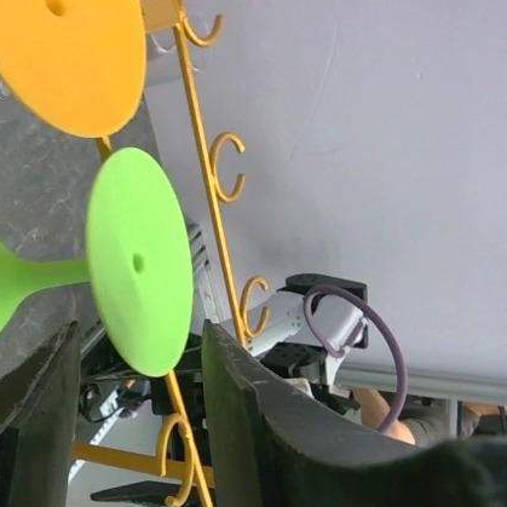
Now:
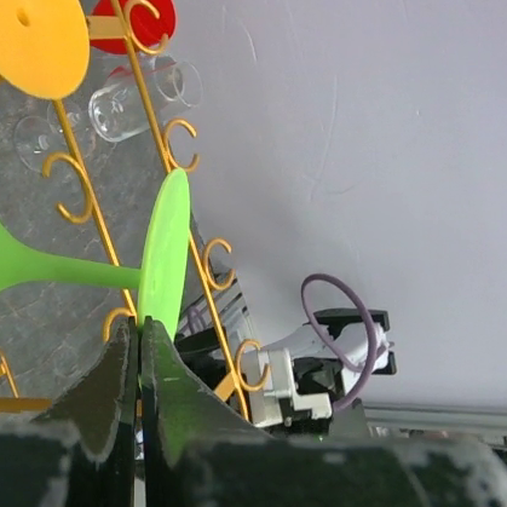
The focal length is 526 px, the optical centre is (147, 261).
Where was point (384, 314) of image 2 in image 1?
[363, 287]
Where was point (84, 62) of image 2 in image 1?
[140, 80]
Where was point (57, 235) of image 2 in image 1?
[19, 197]
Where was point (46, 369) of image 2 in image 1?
[8, 350]
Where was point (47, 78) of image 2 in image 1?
[97, 115]
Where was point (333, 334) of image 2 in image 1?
[311, 307]
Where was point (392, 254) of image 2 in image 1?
[368, 221]
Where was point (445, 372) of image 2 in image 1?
[402, 336]
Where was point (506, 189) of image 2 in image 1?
[495, 166]
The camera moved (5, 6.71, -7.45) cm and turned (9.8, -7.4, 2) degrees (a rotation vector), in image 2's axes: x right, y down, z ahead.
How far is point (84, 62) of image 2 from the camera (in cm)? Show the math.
In image 1: (140, 80)
Lens distortion: small
Corrected for the turn = (140, 80) rotated by (-9.8, 7.4, -2) degrees = (203, 174)
Disparity in x = 203 − 84 = 119 px
Pixels from centre = 203 − 147 = 56 px
Depth = (focal length × move right − pixels from centre × move ahead) ÷ disparity = (526 × 5 − 56 × (-7.45)) ÷ 119 = (2630 − (-417.2)) ÷ 119 = 3047.2 ÷ 119 = 25.6 cm
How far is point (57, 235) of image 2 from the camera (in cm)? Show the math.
In image 1: (19, 197)
Lens distortion: small
Corrected for the turn = (19, 197) rotated by (-9.8, 7.4, -2) degrees = (89, 291)
Disparity in y = 291 − 235 = 56 px
Pixels from centre = 291 − 261 = 30 px
Depth = (focal length × move down − pixels from centre × move ahead) ÷ disparity = (526 × 6.71 − 30 × (-7.45)) ÷ 56 = (3529.46 − (-223.5)) ÷ 56 = 3752.96 ÷ 56 = 67.0 cm
